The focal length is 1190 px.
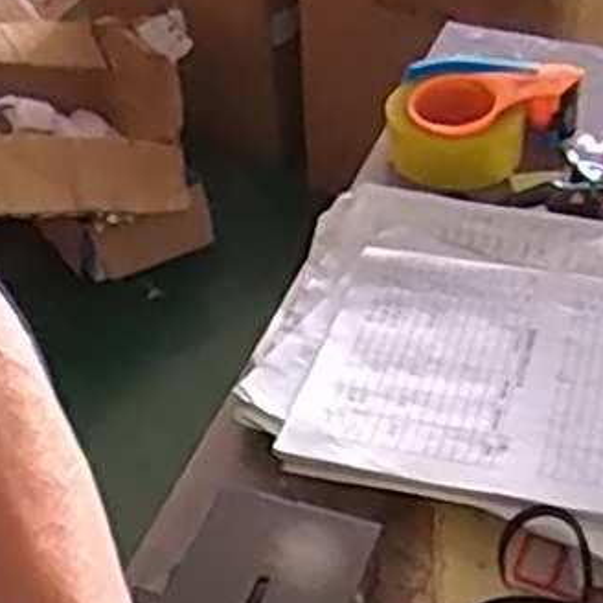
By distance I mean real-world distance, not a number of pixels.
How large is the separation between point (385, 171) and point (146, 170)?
0.91 meters

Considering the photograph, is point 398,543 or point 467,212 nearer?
point 398,543

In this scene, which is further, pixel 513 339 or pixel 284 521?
pixel 513 339

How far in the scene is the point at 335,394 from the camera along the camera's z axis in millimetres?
799

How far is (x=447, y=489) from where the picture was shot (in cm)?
72.8

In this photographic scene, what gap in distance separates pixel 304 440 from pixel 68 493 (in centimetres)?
38.8

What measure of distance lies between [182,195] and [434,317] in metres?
1.08

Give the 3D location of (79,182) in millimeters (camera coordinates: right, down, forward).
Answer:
(-330, -179, 1840)

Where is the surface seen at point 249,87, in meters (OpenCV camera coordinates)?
(-0.087, -0.365, 2.042)

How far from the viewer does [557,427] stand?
754 millimetres

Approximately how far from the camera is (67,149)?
1.89m

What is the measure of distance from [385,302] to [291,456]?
16.2 centimetres

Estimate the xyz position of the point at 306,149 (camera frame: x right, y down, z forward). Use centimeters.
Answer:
(1.0, -26.6, 209.2)

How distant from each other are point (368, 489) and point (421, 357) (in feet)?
0.40

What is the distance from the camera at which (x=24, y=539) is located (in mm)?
356

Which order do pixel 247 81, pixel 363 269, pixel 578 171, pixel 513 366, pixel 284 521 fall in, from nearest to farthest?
1. pixel 284 521
2. pixel 513 366
3. pixel 363 269
4. pixel 578 171
5. pixel 247 81

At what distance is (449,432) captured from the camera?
0.76m

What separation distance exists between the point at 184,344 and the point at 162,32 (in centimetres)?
55.5

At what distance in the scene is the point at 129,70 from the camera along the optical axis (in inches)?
82.71

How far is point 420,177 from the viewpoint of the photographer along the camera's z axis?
3.400 ft

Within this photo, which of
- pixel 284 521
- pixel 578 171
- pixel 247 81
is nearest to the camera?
pixel 284 521

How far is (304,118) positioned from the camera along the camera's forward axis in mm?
2082

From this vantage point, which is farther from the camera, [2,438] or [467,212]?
[467,212]
